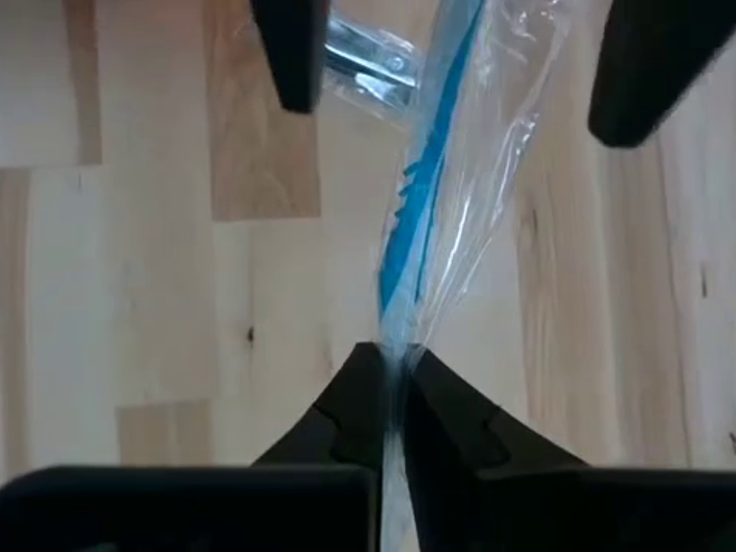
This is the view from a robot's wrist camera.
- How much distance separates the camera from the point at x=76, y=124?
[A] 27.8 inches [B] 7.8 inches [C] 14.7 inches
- [B] 7.8 inches
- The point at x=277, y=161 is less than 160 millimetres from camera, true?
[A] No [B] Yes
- [A] No
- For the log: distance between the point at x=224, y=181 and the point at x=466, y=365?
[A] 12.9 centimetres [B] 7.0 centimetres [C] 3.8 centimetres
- [A] 12.9 centimetres
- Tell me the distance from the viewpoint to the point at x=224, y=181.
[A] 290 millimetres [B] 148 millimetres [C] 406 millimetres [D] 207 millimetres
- [D] 207 millimetres
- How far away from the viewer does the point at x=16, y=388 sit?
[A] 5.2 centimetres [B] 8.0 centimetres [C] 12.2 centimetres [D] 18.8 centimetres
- [D] 18.8 centimetres
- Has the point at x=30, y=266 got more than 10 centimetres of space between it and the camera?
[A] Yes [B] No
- [A] Yes
